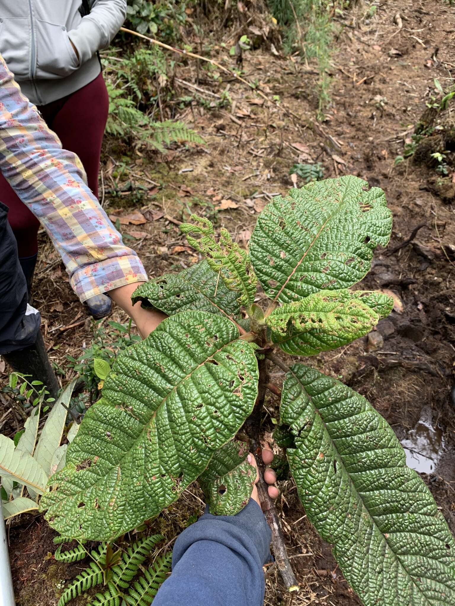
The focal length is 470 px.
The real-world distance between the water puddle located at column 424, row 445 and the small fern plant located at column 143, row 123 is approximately 5 ft.
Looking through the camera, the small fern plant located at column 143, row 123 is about 6 ft away.
